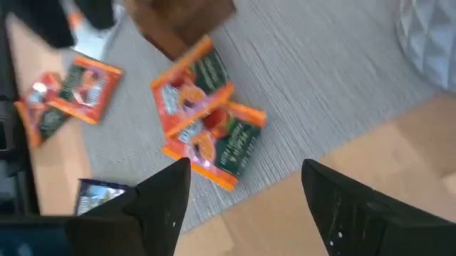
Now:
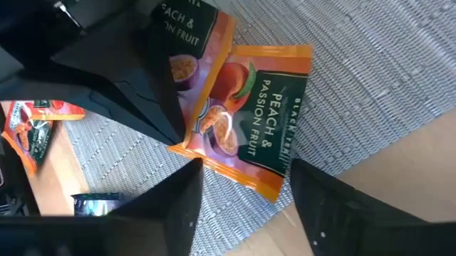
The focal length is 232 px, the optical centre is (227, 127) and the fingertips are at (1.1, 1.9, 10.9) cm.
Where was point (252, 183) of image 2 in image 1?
[222, 181]
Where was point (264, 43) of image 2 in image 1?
[243, 104]
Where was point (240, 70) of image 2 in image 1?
[226, 113]
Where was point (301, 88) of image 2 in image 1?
[257, 133]
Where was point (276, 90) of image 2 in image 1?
[243, 130]
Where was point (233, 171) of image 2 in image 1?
[208, 172]
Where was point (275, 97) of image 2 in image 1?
[242, 133]
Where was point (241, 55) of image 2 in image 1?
[228, 107]
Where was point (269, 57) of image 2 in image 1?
[243, 112]
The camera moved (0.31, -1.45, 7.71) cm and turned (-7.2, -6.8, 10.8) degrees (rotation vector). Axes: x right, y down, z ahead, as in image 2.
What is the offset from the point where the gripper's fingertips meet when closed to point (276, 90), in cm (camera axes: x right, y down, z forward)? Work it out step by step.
In image 1: (243, 130)
Lens distortion: small
With the camera's turn undone = (243, 130) rotated by (7.2, 6.8, -10.8) degrees = (269, 95)
Disparity in x = 269 - 276 = -7 px, too small to triangulate
Depth by eye ~ 10.7 cm
Right of the camera = (x - centre x) * depth / focal length = (276 - 227) * 10.7 / 232 = 2.3 cm
Down from the camera = (y - centre y) * depth / focal length = (90 - 127) * 10.7 / 232 = -1.7 cm
Offset = (right, down, depth) - fingertips = (2.3, -1.7, 10.7) - (1.1, 1.9, 10.9) = (1.2, -3.6, -0.2) cm
Is that point where the fingertips would close? no
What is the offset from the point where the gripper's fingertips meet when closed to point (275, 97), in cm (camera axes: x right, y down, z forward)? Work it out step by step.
In image 1: (242, 133)
Lens distortion: too large to triangulate
Depth by eye ~ 10.7 cm
Right of the camera = (x - centre x) * depth / focal length = (275 - 227) * 10.7 / 232 = 2.2 cm
Down from the camera = (y - centre y) * depth / focal length = (97 - 127) * 10.7 / 232 = -1.4 cm
Offset = (right, down, depth) - fingertips = (2.2, -1.4, 10.7) - (1.1, 1.9, 10.9) = (1.1, -3.3, -0.2) cm
Is that point where the fingertips would close? no
